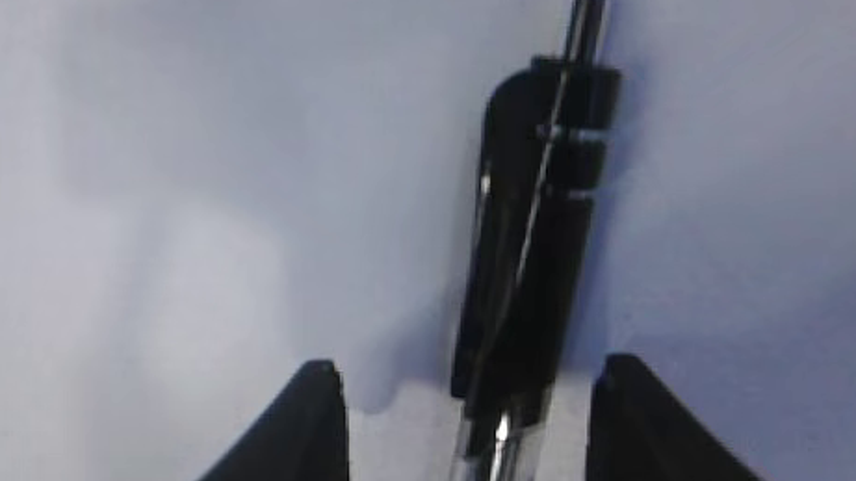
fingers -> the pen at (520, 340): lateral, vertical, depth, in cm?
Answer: Right by 0.8 centimetres, up by 0.6 centimetres, forward by 0.1 centimetres
